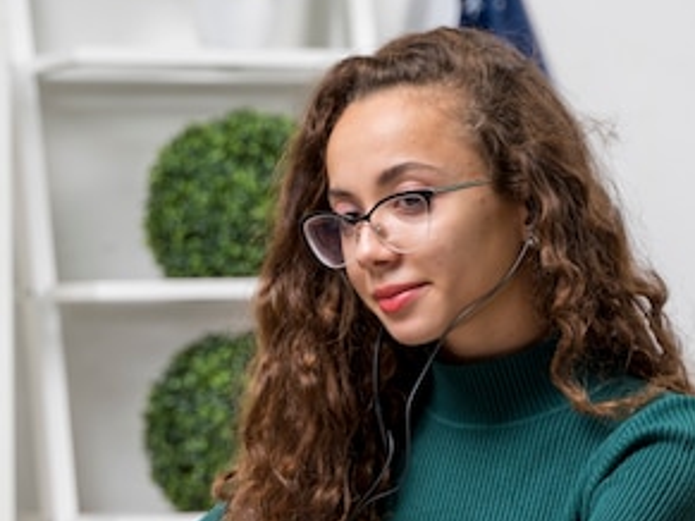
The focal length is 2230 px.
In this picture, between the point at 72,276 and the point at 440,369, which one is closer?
the point at 440,369

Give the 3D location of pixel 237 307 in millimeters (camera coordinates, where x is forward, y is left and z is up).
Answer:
(3045, 150, -63)

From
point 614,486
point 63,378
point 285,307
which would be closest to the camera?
point 614,486

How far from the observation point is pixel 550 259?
1.76 metres

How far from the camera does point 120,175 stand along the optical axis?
9.99ft

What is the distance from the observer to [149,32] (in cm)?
306

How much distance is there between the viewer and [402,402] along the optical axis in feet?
6.27

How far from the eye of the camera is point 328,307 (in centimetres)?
192

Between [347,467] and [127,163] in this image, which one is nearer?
[347,467]

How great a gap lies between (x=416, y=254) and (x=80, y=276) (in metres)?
1.38

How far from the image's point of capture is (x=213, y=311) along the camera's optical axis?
3061 mm

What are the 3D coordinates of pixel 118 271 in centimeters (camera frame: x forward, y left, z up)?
(305, 31, -1)

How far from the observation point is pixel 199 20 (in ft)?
9.65

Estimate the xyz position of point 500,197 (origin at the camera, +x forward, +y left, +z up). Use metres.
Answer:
(1.79, -0.12, 0.05)

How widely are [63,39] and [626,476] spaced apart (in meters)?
1.62

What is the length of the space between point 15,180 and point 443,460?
1257 mm

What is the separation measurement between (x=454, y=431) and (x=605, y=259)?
0.62ft

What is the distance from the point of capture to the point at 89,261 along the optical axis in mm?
3045

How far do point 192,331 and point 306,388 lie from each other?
46.4 inches

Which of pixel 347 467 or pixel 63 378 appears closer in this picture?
pixel 347 467

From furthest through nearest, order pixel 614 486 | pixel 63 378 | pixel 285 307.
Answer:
pixel 63 378 → pixel 285 307 → pixel 614 486

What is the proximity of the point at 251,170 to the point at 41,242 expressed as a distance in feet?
0.95

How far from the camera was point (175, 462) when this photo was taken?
285 centimetres
